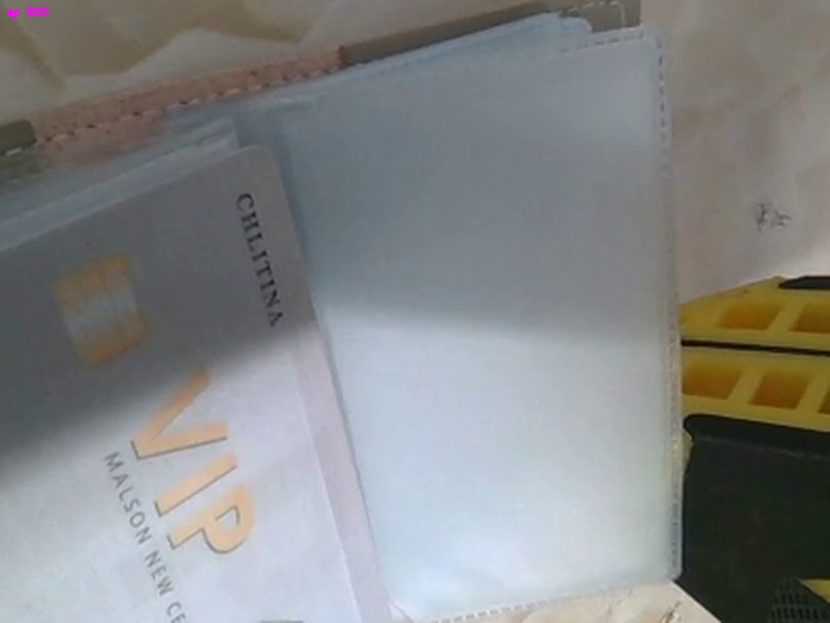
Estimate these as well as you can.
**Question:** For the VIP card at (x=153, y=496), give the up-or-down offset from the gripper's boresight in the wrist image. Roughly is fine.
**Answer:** up: 0.01 meters

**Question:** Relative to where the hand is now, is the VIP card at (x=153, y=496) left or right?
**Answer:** left

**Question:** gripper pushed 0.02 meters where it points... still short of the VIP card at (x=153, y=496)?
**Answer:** nope

